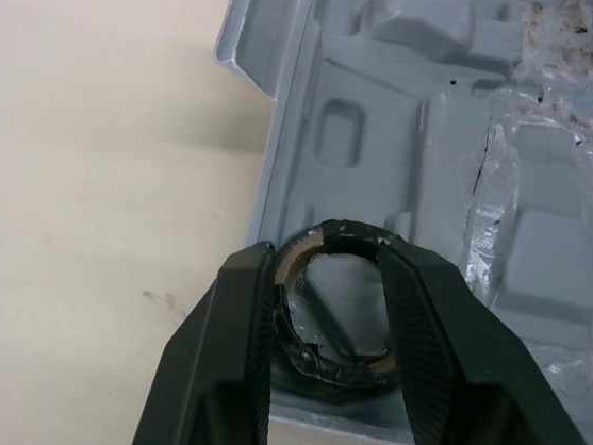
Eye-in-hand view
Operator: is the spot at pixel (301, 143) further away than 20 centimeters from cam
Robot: No
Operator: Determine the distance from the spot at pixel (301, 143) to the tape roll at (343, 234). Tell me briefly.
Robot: Close to 3.7 centimeters.
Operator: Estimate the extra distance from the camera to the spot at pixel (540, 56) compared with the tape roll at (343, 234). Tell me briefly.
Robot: Looks like 3.8 centimeters.
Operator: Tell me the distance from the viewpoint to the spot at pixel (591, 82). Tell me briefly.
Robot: 14.5 centimeters or so.
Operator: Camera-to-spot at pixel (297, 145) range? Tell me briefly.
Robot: Approximately 12.9 centimeters.
